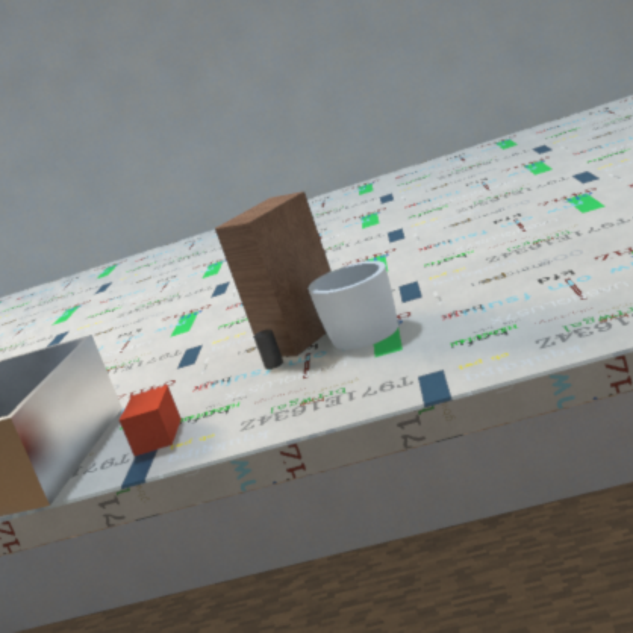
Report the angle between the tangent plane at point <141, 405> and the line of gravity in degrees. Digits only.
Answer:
89
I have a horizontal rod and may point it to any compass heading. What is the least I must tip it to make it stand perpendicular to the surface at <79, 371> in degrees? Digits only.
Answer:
0
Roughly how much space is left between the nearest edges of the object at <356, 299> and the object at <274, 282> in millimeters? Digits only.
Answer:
12
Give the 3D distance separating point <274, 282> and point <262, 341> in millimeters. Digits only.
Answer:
51
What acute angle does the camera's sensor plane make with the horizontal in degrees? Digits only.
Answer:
72
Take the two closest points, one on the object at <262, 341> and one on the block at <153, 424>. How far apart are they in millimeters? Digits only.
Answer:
88
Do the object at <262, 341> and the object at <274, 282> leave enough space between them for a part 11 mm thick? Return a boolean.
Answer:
False
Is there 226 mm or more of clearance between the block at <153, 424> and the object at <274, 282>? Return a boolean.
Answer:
False
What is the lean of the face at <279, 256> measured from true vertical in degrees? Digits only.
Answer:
0
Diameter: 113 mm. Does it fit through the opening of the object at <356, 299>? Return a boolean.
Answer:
False
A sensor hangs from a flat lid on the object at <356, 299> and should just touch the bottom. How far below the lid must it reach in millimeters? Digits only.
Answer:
50
